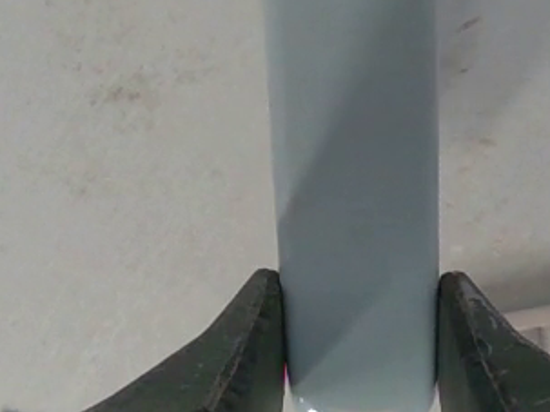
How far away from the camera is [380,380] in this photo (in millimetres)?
135

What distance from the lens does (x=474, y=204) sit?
8.62 inches

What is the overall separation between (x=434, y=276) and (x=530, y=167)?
0.319ft

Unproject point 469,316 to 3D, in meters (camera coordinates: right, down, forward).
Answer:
(0.029, 0.016, 0.114)

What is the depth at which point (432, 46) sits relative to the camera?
0.121m

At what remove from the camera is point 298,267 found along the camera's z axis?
131 mm

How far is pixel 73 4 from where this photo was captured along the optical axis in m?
0.213

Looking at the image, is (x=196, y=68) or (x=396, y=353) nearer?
(x=396, y=353)

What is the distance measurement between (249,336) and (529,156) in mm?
132

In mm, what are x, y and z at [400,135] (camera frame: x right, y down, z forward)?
(20, -11, 124)

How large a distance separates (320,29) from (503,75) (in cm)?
10.4

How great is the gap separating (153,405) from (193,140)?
14.0 cm

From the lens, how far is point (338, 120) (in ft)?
0.406

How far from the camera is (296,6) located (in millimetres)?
120

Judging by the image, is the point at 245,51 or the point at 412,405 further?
the point at 245,51

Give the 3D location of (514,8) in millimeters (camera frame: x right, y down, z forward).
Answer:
(64, -53, 203)

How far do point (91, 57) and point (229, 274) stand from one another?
72mm

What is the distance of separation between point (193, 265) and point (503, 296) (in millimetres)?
92

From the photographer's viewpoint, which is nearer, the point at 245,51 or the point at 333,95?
the point at 333,95

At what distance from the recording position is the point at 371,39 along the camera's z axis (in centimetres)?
12.0

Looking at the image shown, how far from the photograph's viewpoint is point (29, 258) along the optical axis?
0.234m
